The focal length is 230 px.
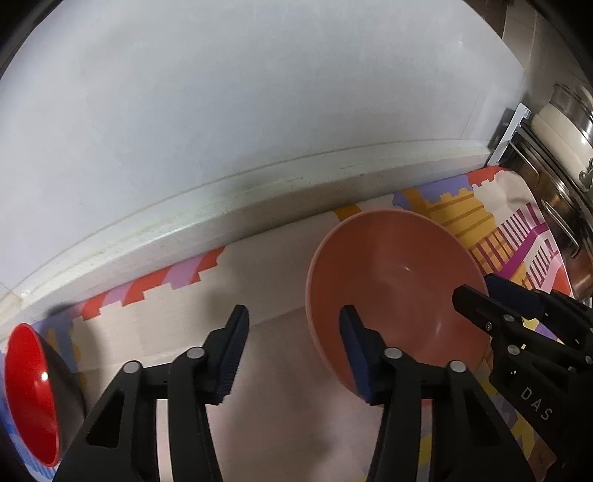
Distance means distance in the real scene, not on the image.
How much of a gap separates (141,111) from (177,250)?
4.11 inches

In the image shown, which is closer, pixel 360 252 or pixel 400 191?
pixel 360 252

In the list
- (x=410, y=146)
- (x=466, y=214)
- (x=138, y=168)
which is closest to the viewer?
(x=138, y=168)

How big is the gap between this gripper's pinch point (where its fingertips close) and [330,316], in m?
0.02

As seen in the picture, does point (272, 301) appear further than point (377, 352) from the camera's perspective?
Yes

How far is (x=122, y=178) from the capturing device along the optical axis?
0.11m

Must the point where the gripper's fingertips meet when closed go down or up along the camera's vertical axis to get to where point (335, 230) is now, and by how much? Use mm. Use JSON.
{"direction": "up", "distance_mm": 48}

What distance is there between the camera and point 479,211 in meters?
0.23

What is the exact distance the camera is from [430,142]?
0.21 meters

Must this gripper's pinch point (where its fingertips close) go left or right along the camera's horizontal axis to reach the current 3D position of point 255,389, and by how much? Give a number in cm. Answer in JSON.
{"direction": "left", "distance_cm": 2.5}

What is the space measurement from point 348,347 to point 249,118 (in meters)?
0.14

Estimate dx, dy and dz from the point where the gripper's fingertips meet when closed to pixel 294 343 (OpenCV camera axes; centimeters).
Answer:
(0.1, 2.7, 1.7)

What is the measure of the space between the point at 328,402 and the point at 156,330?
0.428 feet

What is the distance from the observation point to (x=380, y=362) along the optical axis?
0.239ft

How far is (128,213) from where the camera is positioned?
127 mm

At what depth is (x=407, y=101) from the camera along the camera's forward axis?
0.15 m

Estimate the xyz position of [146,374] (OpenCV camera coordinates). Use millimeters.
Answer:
(-57, 47, 66)

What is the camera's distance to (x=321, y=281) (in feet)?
0.42

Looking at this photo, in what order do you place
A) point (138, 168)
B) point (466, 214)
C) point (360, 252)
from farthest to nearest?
1. point (466, 214)
2. point (360, 252)
3. point (138, 168)

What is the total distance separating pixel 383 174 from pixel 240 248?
0.480 feet

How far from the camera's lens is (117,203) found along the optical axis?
4.59 inches

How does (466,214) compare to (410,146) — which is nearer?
(410,146)

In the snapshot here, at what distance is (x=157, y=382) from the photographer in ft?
0.21

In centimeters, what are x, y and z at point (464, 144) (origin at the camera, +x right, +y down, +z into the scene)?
(24.6, -15.5, 23.4)

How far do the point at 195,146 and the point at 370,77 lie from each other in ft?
0.42

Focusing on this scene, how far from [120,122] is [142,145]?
2.1cm

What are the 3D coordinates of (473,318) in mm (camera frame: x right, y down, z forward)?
(101, 37, 95)
